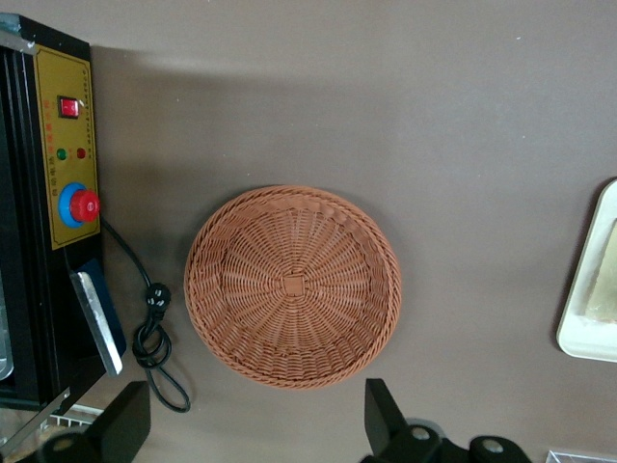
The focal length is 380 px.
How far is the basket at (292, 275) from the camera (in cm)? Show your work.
Actual span ≈ 28.8 cm
Opposite edges: (185, 287), (400, 287)
Span in pixels = 400 − 185 = 215 px
Distance = focal length × actual span ÷ span in pixels = 380 × 28.8 ÷ 215 = 50.9 cm
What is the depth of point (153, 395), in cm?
61.5
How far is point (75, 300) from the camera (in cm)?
49.1
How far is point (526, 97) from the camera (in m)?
0.475
